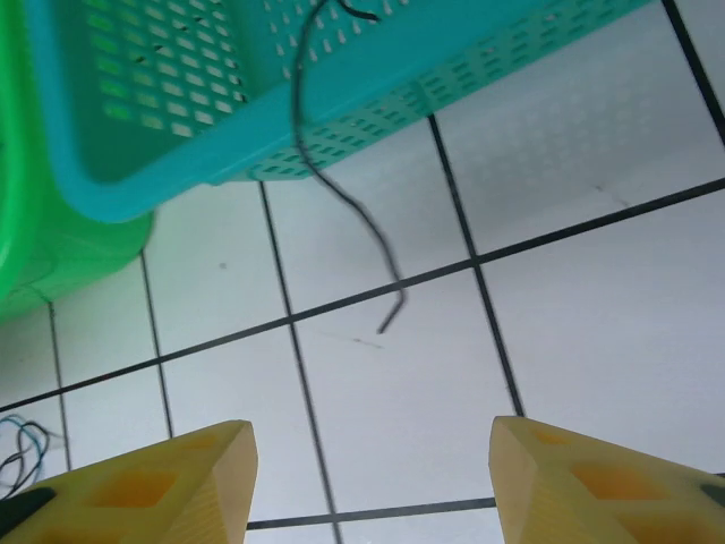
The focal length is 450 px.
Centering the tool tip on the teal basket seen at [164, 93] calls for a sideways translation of 8.9 cm left.
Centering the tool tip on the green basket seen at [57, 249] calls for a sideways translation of 15.3 cm left.
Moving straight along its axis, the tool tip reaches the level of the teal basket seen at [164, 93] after 14.0 cm.
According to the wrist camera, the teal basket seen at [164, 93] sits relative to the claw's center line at 5.7 cm up.
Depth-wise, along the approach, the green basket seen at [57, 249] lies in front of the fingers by 13.3 cm.
